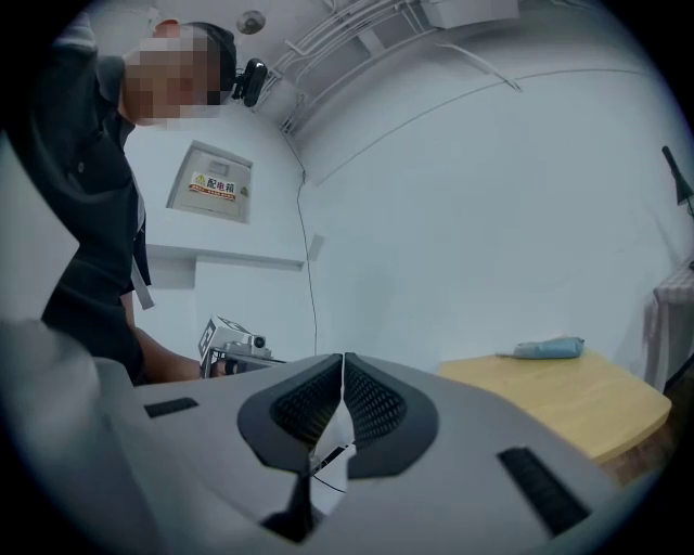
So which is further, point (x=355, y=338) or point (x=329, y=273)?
point (x=329, y=273)
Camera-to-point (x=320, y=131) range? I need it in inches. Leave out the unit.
50.2
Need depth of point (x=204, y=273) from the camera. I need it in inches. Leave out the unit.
25.6
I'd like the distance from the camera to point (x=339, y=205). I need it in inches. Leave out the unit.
43.7
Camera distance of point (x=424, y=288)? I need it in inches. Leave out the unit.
30.3
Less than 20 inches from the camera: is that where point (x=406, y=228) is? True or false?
false
